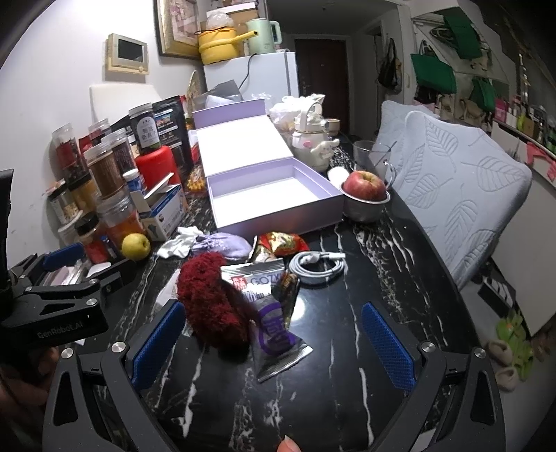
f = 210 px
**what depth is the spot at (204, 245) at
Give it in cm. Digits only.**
26.7

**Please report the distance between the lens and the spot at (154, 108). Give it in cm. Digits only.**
43.2

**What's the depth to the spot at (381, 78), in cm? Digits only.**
156.9

